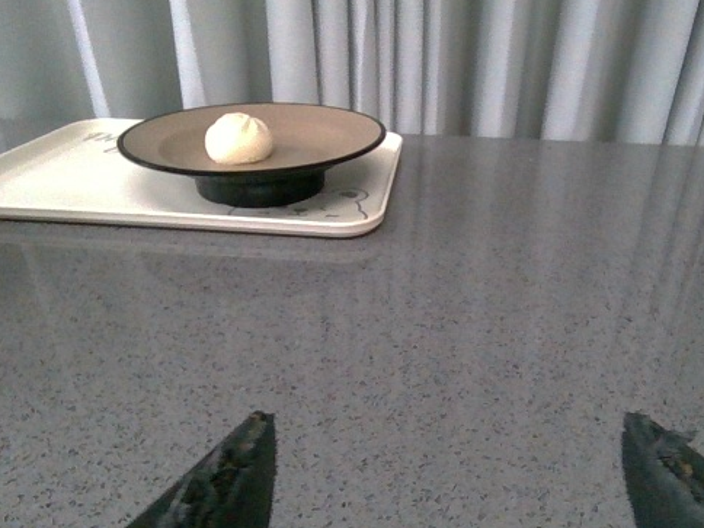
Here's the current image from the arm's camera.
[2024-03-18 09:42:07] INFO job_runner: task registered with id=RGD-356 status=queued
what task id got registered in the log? the task id is RGD-356.
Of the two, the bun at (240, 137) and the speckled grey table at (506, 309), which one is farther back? The bun.
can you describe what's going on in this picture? a pale bun sits on a brown dish with a dark rim, on a cream tray on a speckled grey table, with a light curtain behind and two dark gripper fingers at the bottom.
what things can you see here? bun, plate, tray, table, curtain, gripper fingers
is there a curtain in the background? yes, there is
